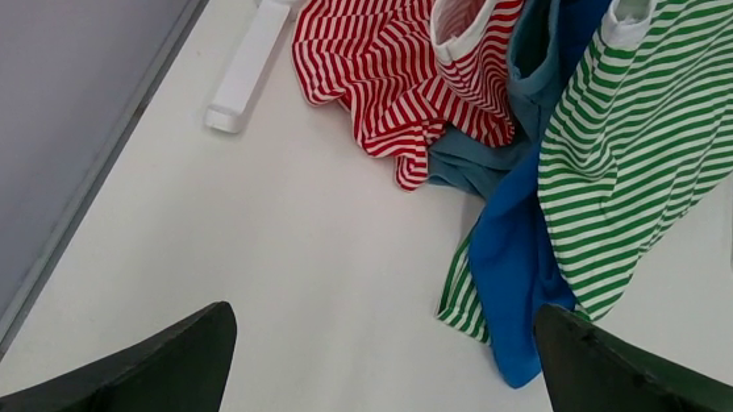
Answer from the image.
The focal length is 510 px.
Laterally, the striped cloth near x=696, y=57 lies away from the gripper tips by 0.218 metres to the right.
In the gripper's forward direction, the gap from the tips to the striped cloth near x=696, y=57 measures 0.265 metres.
Depth-wise, along the approach, the red-striped garment near x=400, y=37 lies in front of the fingers by 0.399 metres.
The horizontal offset in the image from the tool tip to the red-striped garment near x=400, y=37 is 0.004 metres to the right.
